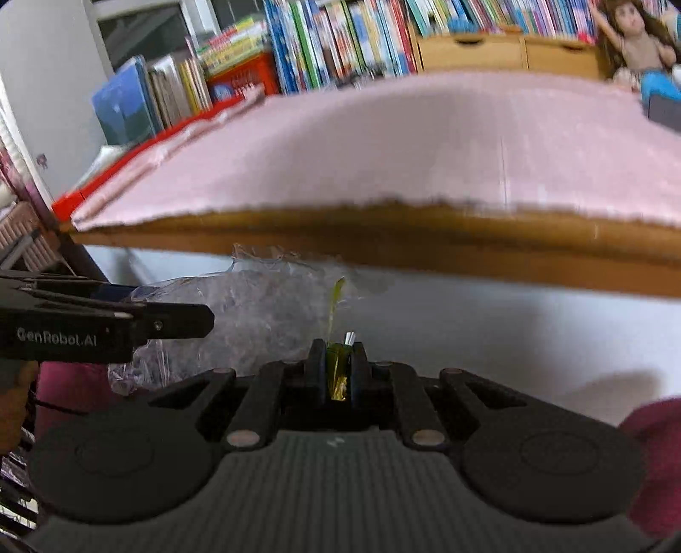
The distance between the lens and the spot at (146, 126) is 57.3 cm.
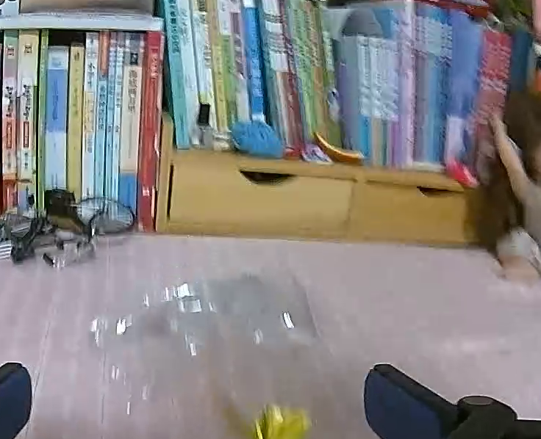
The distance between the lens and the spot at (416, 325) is 48.1 cm.
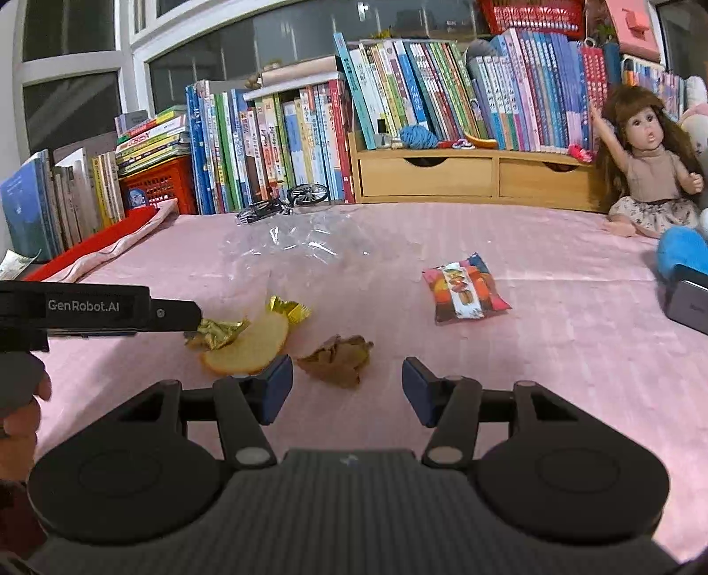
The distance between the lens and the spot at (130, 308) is 13.4 cm.
